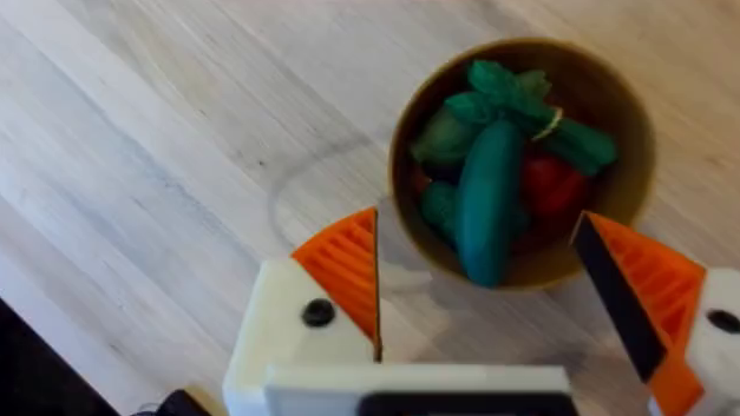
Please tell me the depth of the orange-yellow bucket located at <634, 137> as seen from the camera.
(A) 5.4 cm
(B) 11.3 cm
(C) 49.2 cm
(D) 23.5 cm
D
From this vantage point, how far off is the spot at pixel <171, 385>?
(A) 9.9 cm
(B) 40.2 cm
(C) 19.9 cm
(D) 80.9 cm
B
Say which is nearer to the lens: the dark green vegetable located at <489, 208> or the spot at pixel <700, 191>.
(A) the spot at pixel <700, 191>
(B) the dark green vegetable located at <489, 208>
B
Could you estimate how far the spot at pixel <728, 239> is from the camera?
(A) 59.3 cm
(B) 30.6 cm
B
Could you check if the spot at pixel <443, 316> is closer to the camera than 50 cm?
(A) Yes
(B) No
A
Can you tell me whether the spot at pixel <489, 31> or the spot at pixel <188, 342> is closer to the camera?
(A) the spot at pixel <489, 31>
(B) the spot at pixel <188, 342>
A
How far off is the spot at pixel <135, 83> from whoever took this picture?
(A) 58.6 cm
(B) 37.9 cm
B
